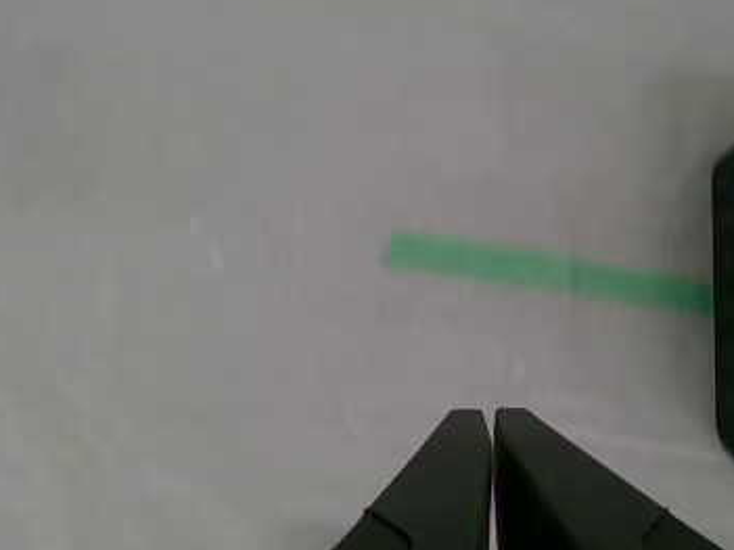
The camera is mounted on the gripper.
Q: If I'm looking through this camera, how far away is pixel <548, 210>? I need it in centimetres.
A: 39.9
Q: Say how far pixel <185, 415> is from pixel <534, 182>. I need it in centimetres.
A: 19.8
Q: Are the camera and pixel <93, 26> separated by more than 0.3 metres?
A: yep
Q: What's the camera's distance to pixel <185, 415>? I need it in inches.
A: 13.3
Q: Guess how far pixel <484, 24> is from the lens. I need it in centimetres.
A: 42.8
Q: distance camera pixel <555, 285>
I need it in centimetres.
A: 38.5
